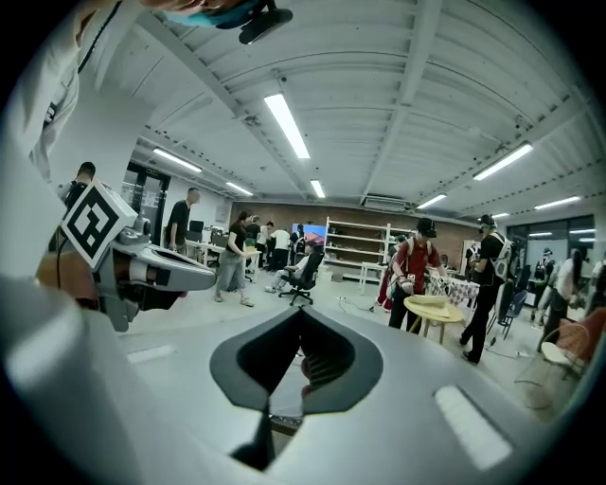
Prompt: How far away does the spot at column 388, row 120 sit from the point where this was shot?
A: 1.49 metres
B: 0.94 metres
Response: A

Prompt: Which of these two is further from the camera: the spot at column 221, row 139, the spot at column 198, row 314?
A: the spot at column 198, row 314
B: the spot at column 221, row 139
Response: B

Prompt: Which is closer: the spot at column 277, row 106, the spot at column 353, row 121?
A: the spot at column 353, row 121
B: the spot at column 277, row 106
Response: B

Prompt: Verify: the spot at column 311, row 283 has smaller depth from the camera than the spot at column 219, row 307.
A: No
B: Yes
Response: A

